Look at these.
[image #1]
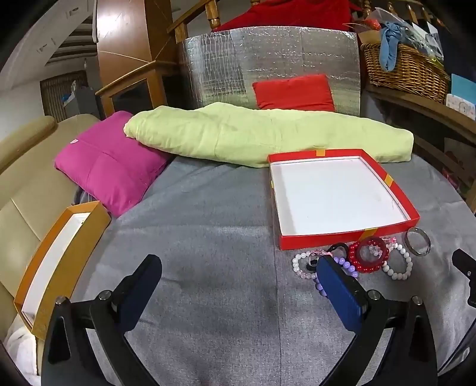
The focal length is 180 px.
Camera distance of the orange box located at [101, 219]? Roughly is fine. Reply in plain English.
The range from the camera to the orange box located at [101, 219] is 0.35 meters.
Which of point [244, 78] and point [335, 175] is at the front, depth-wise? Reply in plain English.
Of point [244, 78] and point [335, 175], the camera is closer to point [335, 175].
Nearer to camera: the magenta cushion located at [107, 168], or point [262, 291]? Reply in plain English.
Between the magenta cushion located at [107, 168] and point [262, 291], the one more in the foreground is point [262, 291].
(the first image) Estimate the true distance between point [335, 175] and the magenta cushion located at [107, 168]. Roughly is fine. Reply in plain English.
The distance separating point [335, 175] and the magenta cushion located at [107, 168] is roughly 0.57 meters.
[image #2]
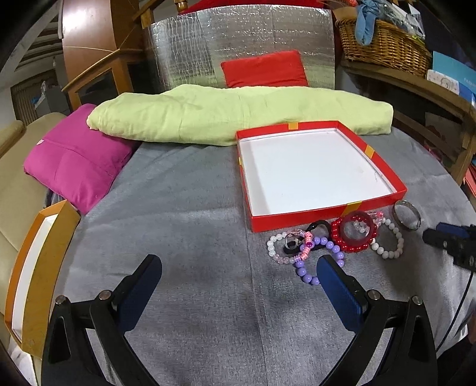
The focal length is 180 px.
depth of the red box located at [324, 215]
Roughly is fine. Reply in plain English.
In camera coordinates, the red box located at [324, 215] has a depth of 0.22 meters.
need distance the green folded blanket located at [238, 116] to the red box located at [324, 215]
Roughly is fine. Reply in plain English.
From the green folded blanket located at [238, 116] to the red box located at [324, 215] it is 0.30 meters.
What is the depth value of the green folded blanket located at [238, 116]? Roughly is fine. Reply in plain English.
The camera sees the green folded blanket located at [238, 116] at a depth of 0.39 meters.
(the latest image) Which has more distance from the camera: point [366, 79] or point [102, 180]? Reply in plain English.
Between point [366, 79] and point [102, 180], the one that lies farther from the camera is point [366, 79].
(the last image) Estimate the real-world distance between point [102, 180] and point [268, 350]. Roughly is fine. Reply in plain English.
Measured in 3D, the distance from point [102, 180] to point [268, 350] is 0.47 meters.
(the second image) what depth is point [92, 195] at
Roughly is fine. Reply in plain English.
The estimated depth of point [92, 195] from the camera is 0.32 meters.
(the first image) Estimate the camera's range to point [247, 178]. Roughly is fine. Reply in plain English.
Seen from the camera, point [247, 178] lies at a depth of 0.42 meters.
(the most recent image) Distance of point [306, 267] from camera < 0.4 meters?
yes
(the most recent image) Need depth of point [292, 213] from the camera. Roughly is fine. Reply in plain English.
The estimated depth of point [292, 213] from the camera is 0.21 meters.
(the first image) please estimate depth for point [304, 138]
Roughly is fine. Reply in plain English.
The range from the camera to point [304, 138] is 0.43 meters.
